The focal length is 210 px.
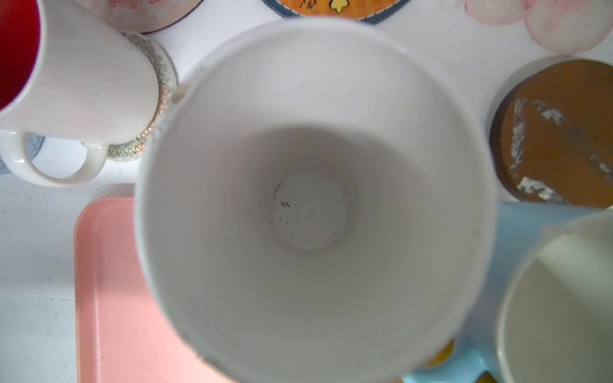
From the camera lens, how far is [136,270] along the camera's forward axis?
7.73 inches

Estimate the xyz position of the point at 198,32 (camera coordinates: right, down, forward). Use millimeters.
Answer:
(-94, -129, 189)

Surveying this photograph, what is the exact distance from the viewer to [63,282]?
205 mm

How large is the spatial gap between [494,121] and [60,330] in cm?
42.9

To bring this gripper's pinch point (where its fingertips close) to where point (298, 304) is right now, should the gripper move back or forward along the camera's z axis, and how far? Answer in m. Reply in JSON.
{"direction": "back", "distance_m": 0.019}

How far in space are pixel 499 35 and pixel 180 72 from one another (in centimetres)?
27.0

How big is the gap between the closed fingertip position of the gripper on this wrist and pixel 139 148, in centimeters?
19.8

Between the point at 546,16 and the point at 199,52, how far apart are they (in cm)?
28.7

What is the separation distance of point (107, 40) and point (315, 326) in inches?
7.76

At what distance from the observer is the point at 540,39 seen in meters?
0.171

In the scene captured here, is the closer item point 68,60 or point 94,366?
point 68,60

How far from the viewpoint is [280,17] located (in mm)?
185

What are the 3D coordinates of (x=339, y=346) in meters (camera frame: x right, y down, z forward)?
(0.009, 0.038, 0.056)

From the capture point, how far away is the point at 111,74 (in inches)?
5.47

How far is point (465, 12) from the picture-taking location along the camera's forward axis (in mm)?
175

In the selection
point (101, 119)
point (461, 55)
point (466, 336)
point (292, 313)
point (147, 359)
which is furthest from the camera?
point (147, 359)

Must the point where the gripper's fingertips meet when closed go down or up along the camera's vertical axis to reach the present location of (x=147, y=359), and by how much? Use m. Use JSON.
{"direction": "down", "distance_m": 0.096}

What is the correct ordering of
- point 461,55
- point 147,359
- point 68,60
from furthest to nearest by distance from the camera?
point 147,359, point 461,55, point 68,60

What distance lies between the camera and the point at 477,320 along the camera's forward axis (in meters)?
0.084

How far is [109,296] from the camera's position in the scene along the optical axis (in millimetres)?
199

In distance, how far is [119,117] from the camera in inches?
6.13

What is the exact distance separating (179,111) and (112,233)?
0.214 m

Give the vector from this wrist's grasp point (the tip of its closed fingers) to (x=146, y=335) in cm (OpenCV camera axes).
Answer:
(-14.7, 7.5, 10.3)

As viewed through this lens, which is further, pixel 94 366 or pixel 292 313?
pixel 94 366

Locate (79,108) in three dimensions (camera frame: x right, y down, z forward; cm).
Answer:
(-13.6, -4.5, 13.0)

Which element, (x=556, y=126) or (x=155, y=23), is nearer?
(x=556, y=126)

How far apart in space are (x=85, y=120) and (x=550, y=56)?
13.57 inches
